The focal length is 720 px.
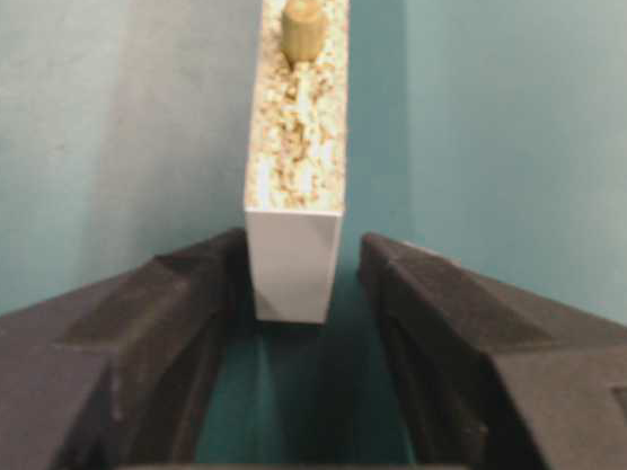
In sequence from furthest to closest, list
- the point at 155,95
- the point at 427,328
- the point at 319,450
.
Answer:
the point at 155,95 → the point at 319,450 → the point at 427,328

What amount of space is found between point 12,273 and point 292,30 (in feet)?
0.25

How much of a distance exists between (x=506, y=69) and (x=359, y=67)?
34mm

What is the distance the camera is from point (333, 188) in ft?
0.33

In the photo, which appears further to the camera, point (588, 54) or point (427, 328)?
point (588, 54)

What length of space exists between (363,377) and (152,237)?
0.05 m

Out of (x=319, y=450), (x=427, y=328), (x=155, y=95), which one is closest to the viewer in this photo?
(x=427, y=328)

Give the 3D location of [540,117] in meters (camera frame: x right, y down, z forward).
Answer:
(0.051, -0.026, 0.163)

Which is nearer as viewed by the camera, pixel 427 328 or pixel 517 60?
pixel 427 328

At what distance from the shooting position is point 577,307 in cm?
14.6

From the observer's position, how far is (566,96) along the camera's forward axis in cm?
16.6

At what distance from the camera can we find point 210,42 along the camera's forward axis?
0.17 m

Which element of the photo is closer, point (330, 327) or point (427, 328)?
point (427, 328)

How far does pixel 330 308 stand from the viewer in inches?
5.65

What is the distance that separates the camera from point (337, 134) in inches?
4.07

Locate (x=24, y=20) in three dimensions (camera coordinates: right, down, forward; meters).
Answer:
(-0.068, -0.051, 0.166)

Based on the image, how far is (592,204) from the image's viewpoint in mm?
155

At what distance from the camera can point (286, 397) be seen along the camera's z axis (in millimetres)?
136

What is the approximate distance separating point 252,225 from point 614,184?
0.09m

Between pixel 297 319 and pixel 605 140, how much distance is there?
0.08 m

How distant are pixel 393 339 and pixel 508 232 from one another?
0.04m

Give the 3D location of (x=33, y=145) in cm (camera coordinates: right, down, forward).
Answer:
(-6.1, -1.9, 15.4)

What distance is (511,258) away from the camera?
0.15 metres
